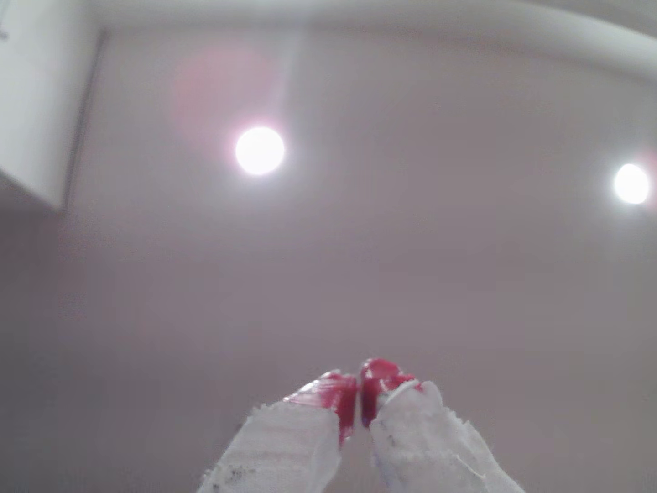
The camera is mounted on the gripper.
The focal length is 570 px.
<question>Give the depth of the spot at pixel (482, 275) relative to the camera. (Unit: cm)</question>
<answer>85.4 cm</answer>
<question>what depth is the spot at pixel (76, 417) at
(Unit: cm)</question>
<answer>80.6 cm</answer>
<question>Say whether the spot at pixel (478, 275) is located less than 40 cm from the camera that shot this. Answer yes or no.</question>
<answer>no</answer>
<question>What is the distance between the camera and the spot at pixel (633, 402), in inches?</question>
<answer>32.4 in</answer>
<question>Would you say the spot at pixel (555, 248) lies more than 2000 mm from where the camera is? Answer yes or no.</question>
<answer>no</answer>
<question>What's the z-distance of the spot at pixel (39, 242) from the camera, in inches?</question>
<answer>33.4 in</answer>
